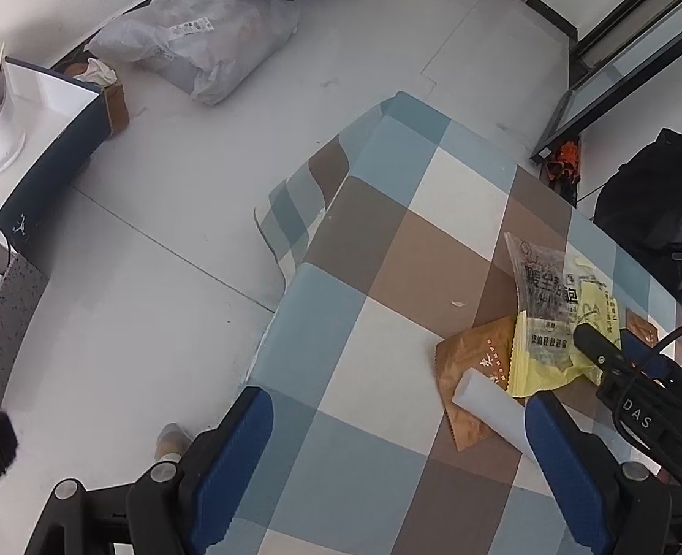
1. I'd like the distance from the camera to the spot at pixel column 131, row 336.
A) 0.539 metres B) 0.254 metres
A)
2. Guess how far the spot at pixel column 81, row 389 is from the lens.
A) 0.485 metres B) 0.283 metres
A)
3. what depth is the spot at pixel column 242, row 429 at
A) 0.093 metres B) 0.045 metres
A)
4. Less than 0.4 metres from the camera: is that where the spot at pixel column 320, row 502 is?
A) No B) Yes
B)
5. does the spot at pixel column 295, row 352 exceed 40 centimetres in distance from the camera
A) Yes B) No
B)
